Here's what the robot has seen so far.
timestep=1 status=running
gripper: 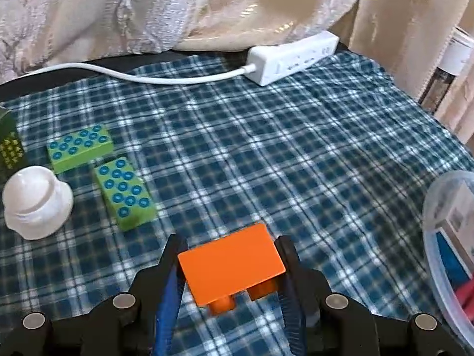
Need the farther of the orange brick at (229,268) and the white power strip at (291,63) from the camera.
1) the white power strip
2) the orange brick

1

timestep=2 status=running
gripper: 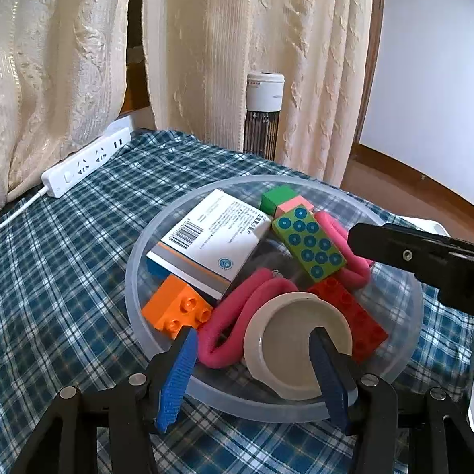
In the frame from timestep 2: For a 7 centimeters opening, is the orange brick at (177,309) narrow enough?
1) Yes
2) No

1

